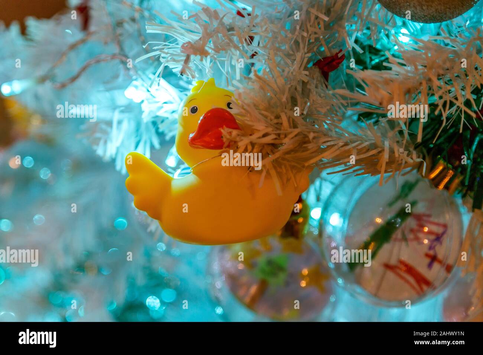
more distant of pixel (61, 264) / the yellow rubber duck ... pixel (61, 264)
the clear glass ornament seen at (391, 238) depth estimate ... 0.31 metres
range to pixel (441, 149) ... 0.30 metres
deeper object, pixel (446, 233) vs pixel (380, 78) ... pixel (446, 233)
